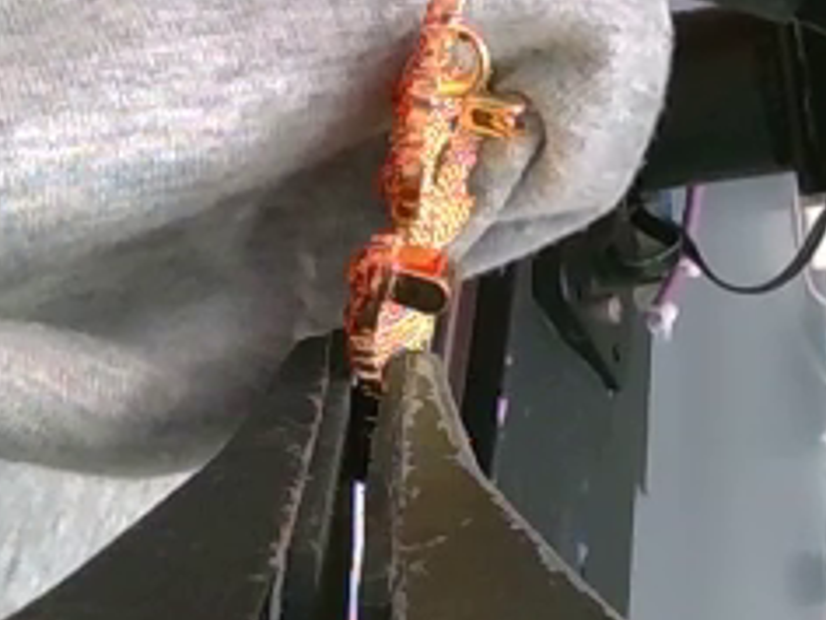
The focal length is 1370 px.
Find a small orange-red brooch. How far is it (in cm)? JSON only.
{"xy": [428, 173], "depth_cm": 12.8}
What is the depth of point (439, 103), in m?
0.129
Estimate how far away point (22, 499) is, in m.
0.194
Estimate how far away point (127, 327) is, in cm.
13.4
